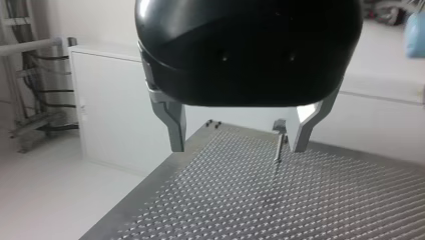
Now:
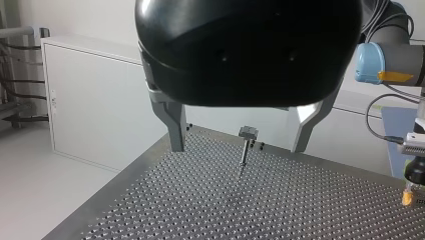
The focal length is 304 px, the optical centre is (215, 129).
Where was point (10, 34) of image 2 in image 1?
[40, 46]
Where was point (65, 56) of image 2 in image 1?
[92, 63]
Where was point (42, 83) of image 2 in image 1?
[72, 92]
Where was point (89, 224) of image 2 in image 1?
[119, 230]
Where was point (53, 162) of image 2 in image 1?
[86, 168]
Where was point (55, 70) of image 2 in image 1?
[83, 78]
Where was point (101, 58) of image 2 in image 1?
[127, 62]
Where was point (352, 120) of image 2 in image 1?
[393, 110]
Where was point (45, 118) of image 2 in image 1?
[76, 126]
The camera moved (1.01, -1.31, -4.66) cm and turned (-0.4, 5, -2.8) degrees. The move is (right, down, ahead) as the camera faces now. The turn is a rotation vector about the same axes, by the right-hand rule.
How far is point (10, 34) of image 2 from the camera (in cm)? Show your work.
In image 1: (40, 46)
Lens distortion: small
Corrected for the turn = (40, 46) rotated by (0.4, -5, 2.8) degrees = (7, 29)
Shift in y = 29 - 34 = -5 px, too small to triangulate
Depth ≈ 185.4 cm
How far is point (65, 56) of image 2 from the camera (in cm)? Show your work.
In image 1: (92, 63)
Lens distortion: small
Corrected for the turn = (92, 63) rotated by (0.4, -5, 2.8) degrees = (63, 51)
Shift in y = 51 - 56 = -5 px, too small to triangulate
Depth ≈ 159.2 cm
